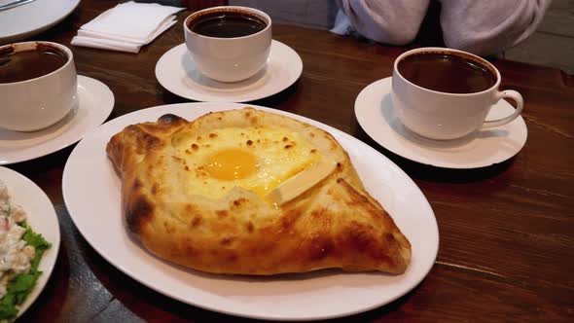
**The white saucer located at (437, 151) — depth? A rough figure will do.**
617 millimetres

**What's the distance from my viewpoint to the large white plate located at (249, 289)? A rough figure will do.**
471 millimetres

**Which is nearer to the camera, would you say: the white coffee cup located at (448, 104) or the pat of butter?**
the pat of butter

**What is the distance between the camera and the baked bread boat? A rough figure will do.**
490 millimetres

